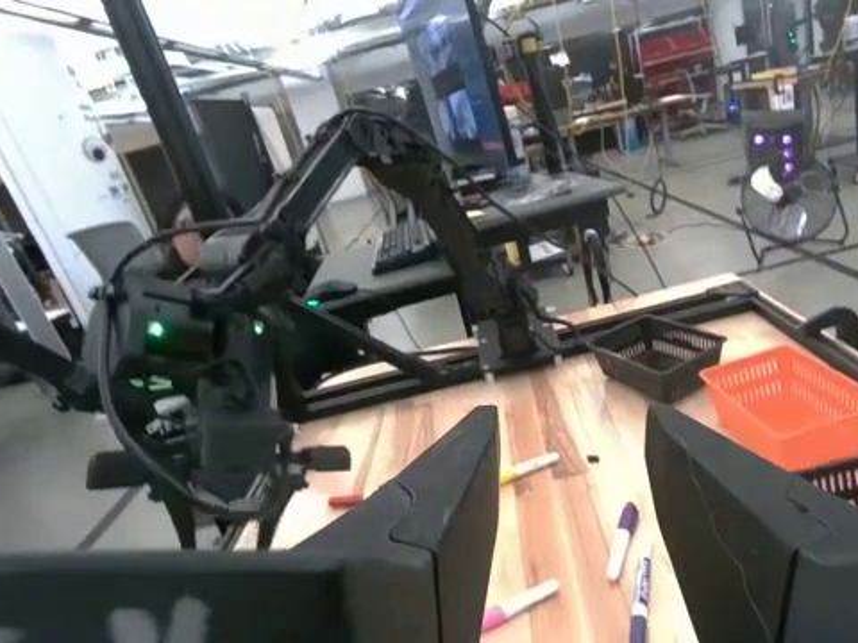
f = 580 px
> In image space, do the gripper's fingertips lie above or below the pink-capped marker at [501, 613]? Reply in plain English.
In the photo, the gripper's fingertips are above the pink-capped marker at [501, 613].
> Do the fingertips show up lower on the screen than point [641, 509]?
No.
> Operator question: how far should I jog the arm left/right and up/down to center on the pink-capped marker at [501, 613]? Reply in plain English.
Getting the TCP in line with the pink-capped marker at [501, 613] takes 2.3 centimetres to the left and 32.8 centimetres down.
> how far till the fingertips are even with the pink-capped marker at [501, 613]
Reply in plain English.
Counting only the direction the gripper points, the pink-capped marker at [501, 613] is ahead of the jaw tips by 26.0 centimetres.
